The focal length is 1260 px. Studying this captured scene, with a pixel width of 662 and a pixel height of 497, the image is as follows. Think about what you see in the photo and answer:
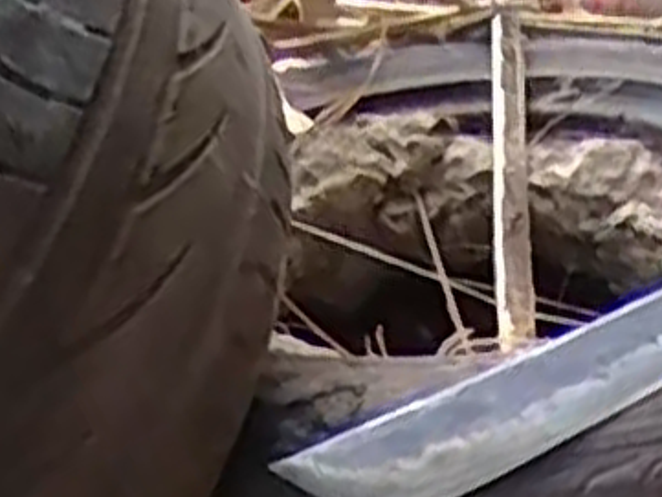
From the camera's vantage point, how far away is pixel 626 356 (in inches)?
19.35

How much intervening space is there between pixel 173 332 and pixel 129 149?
0.209 ft

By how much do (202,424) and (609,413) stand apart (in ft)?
0.507

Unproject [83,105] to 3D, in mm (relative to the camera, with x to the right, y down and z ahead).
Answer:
(-81, -47, 417)

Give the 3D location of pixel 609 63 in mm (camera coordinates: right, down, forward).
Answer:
(197, -130, 901)

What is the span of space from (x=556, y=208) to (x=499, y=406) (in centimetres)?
38.0

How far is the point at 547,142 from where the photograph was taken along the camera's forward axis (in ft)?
2.868

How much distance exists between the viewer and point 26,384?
1.249ft

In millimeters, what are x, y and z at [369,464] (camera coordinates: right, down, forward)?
(14, 79, 459)

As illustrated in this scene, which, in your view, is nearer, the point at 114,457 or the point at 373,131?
the point at 114,457

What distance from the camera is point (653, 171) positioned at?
826 mm

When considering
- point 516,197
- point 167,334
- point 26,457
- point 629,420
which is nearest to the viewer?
point 26,457

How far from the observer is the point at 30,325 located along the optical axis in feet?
1.258

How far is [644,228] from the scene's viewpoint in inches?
31.56

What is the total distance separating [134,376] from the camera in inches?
16.31

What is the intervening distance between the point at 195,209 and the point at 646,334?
0.186 meters

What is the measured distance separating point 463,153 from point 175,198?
1.550 feet

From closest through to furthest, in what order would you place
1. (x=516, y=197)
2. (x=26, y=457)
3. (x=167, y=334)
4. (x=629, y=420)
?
(x=26, y=457) → (x=167, y=334) → (x=629, y=420) → (x=516, y=197)

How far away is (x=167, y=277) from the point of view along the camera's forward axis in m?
0.430

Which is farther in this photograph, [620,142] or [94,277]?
[620,142]

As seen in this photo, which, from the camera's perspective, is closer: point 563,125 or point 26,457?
point 26,457

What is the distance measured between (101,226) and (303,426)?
128 mm

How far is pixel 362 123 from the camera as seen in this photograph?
2.914 feet
